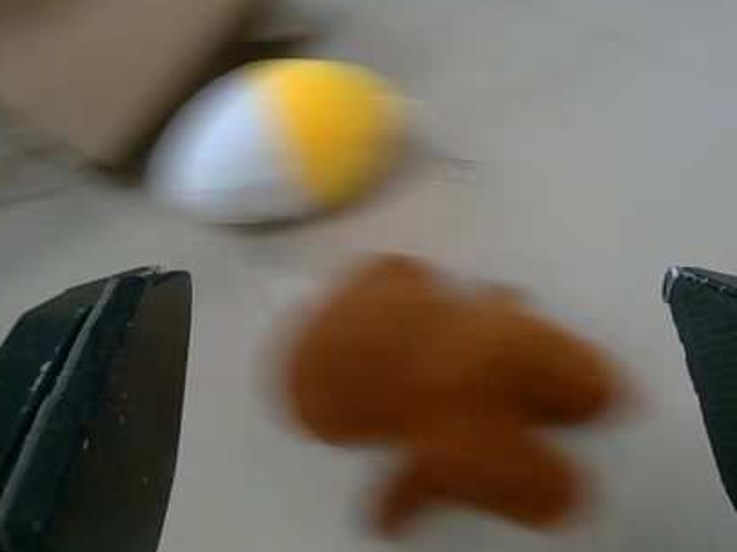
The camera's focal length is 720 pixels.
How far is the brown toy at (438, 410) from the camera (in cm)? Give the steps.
True size ≈ 6.7 cm
Endpoints: (397, 531), (480, 291)
Apparent size = √((480 - 397)² + (531 - 291)²) = 254 px
Depth = focal length × true size / apparent size = 720 × 6.7 / 254 = 19.0 cm
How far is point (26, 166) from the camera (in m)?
0.350
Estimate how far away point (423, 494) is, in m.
0.179
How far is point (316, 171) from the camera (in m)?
0.261
